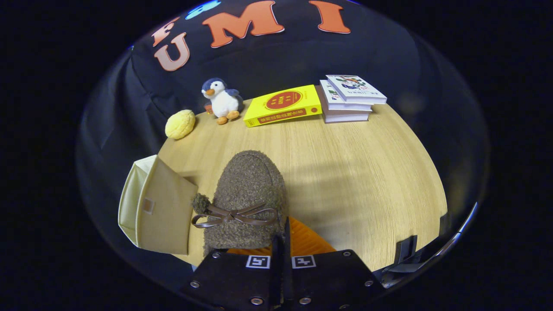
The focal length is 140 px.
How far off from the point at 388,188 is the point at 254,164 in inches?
12.01

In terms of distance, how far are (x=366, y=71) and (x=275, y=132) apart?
61.1cm

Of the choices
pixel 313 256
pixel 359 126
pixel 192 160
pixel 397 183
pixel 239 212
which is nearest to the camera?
pixel 313 256

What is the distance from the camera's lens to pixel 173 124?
0.50m

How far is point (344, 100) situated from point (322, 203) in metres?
0.34

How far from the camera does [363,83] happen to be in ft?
1.29

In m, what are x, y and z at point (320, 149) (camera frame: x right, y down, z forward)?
(0.101, -0.036, 0.360)

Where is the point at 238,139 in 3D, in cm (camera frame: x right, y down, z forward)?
(-14.3, -8.2, 45.2)

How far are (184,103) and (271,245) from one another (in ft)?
3.92

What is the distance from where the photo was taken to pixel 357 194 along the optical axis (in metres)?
0.27

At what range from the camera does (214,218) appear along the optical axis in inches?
4.22

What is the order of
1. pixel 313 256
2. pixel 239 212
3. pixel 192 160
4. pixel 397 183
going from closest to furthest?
pixel 313 256
pixel 239 212
pixel 397 183
pixel 192 160

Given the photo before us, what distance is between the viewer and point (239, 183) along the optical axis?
5.39 inches

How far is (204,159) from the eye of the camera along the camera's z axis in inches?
17.22

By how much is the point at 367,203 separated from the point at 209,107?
0.67 meters

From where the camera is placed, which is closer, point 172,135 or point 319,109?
point 319,109

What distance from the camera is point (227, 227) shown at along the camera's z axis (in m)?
0.10

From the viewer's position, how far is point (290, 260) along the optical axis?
0.06 meters

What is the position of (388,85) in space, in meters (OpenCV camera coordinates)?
(0.590, -0.476, 0.499)

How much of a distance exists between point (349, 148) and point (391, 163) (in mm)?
127

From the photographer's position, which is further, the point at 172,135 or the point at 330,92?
the point at 172,135

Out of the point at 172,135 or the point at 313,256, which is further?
the point at 172,135

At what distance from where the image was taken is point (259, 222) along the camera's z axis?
104 mm
